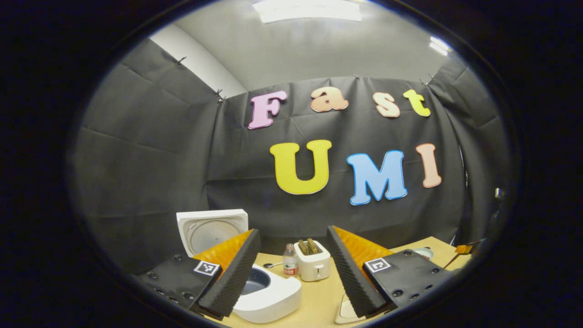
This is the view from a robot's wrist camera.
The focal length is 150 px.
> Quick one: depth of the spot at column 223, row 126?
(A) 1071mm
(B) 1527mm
(A)
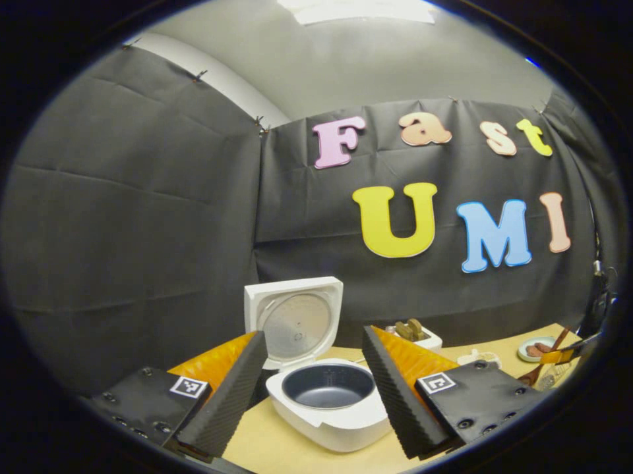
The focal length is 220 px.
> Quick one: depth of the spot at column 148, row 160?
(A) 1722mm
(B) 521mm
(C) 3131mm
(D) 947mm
(B)
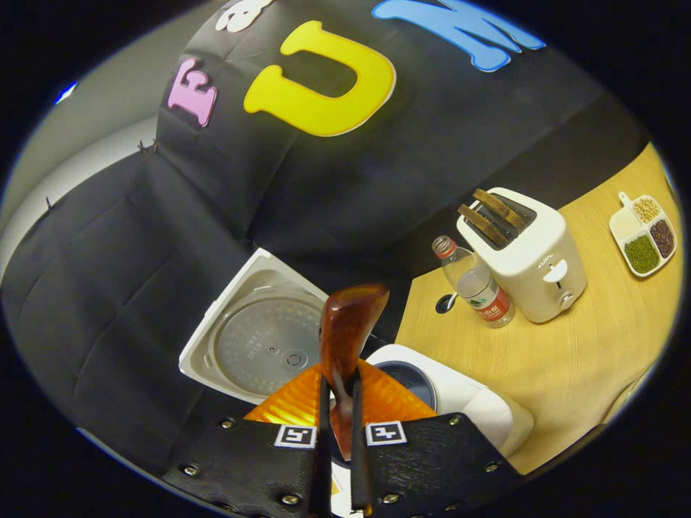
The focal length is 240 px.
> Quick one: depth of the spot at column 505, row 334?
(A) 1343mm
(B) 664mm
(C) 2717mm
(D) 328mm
(D)
